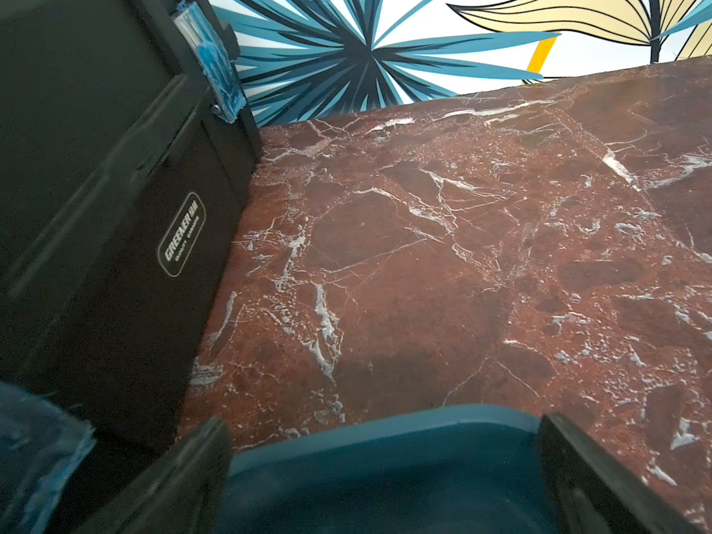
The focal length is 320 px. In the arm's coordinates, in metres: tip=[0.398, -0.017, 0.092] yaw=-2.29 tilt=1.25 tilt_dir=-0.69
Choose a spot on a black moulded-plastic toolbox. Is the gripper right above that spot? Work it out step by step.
Black moulded-plastic toolbox: at (87, 170)
Going straight down, the gripper lands at: (386, 442)
Gap right in the image ≈ -0.126 m
Gap up in the image ≈ 0.091 m
Image right, in the arm's axes = (cos(yaw), sin(yaw)) = (cos(-2.29), sin(-2.29)) = (-0.659, -0.752)
Image up, in the arm's axes = (-sin(yaw), cos(yaw)) = (0.752, -0.659)
Move = gap right · image right + gap up · image up = -0.126 · (-0.659, -0.752) + 0.091 · (0.752, -0.659) = (0.151, 0.035) m
New position = tip + move = (0.398, -0.017) + (0.151, 0.035) = (0.549, 0.018) m
Length of the move = √(0.151² + 0.035²) = 0.155 m
Lined up (within 0.02 m)? 0.155 ≥ 0.02, so no
